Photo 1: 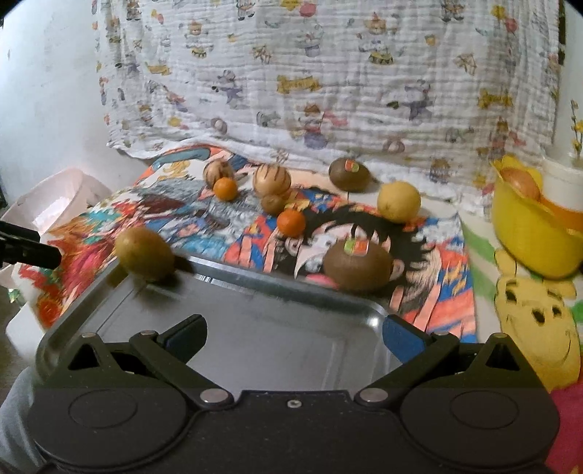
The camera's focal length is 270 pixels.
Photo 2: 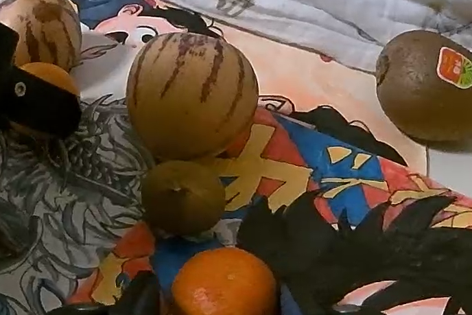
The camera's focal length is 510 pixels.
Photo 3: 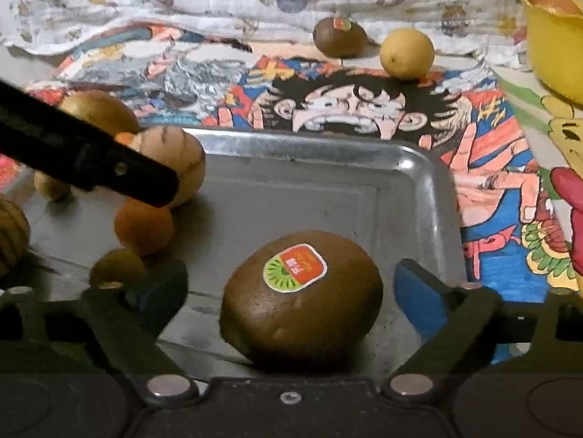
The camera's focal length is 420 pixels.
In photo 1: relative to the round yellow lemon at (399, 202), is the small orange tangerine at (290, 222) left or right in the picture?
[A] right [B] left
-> [B]
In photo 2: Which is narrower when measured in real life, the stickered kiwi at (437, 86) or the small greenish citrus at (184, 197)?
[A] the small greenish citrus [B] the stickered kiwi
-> [A]
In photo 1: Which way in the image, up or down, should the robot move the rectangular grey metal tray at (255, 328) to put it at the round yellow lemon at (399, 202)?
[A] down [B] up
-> [B]
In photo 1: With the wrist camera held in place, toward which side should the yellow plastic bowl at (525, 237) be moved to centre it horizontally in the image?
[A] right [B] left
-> [B]
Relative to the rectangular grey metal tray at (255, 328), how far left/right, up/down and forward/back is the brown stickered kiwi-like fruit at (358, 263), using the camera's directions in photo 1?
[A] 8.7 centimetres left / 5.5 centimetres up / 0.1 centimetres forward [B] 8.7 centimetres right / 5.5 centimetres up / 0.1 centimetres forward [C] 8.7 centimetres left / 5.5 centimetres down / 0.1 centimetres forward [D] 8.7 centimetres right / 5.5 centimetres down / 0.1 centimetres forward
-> [B]
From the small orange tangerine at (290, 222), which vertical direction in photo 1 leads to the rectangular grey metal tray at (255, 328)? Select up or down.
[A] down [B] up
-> [A]
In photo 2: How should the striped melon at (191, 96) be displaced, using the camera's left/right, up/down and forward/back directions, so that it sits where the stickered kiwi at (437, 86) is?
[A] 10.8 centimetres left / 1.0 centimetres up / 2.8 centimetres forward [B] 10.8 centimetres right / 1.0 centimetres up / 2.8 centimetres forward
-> [B]
